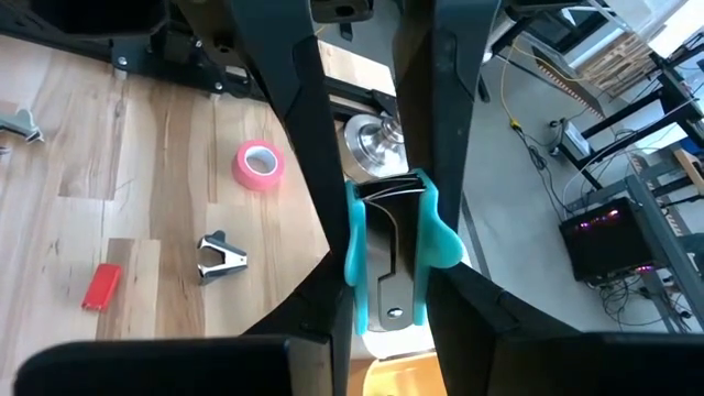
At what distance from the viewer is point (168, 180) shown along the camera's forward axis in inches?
15.71

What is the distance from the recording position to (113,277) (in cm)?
31.4

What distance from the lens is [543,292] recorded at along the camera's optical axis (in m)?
2.256

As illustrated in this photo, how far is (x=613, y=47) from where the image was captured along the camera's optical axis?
421.3 centimetres

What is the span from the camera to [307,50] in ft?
0.266

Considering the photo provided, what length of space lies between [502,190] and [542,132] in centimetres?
131.0

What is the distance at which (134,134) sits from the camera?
1.316 feet

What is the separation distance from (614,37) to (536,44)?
0.909m

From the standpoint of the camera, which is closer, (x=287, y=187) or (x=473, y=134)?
(x=287, y=187)

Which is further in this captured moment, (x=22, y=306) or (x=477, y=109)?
(x=477, y=109)

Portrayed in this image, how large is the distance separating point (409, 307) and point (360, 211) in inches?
1.48

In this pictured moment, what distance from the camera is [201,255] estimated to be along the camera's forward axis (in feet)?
1.250

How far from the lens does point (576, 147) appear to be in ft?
10.470

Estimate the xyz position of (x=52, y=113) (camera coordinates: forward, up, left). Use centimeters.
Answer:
(36.4, 8.7, 31.6)

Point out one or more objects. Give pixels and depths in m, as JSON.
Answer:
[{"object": "stapler remover", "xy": [231, 259], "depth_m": 0.380}, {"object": "black stapler", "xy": [387, 220], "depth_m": 0.089}]

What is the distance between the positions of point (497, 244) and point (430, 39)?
233.6cm

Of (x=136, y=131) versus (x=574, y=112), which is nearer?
(x=136, y=131)

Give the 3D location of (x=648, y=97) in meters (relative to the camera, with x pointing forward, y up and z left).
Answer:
(2.960, 0.843, -2.438)
